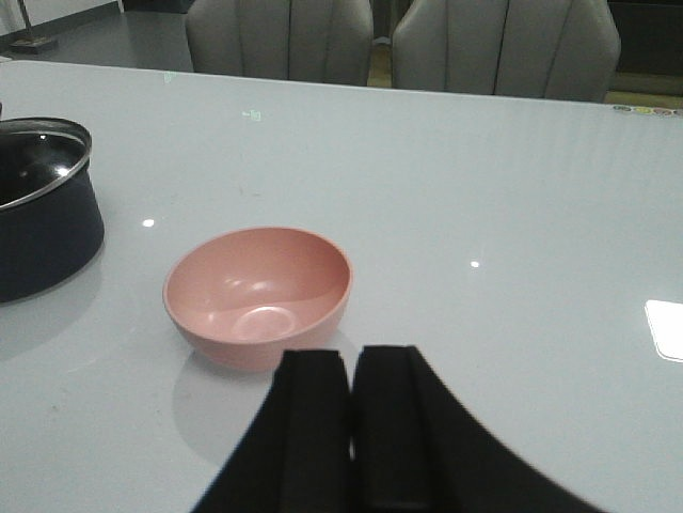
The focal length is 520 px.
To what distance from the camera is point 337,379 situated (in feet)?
0.317

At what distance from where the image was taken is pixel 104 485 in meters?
0.316

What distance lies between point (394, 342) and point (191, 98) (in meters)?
0.623

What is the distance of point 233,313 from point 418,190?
288 mm

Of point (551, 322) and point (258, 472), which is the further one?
point (551, 322)

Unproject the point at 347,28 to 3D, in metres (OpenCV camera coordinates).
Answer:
(0.021, -0.504, 1.236)

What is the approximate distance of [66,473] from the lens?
323 millimetres

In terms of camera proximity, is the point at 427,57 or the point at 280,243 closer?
the point at 280,243

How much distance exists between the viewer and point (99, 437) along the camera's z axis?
34.3 centimetres

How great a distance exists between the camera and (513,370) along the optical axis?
390 mm

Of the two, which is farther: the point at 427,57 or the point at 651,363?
the point at 427,57

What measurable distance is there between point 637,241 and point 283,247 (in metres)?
0.356

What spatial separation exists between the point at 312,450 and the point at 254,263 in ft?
1.204

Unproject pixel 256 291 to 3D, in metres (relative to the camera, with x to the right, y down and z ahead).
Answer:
(-0.068, 0.039, 0.437)

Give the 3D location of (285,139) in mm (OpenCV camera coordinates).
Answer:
(-74, -146, 733)

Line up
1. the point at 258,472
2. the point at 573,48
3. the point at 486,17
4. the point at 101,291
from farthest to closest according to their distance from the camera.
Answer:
the point at 486,17
the point at 573,48
the point at 101,291
the point at 258,472

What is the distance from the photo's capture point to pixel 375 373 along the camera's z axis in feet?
0.326

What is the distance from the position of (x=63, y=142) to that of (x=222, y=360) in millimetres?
307

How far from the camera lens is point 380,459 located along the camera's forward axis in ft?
0.256

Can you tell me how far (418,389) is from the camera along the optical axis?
9.3 cm

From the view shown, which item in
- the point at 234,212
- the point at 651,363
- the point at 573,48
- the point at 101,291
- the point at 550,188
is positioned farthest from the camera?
the point at 573,48

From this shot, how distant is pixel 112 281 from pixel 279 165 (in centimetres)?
26.7

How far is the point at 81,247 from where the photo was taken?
46.8 cm
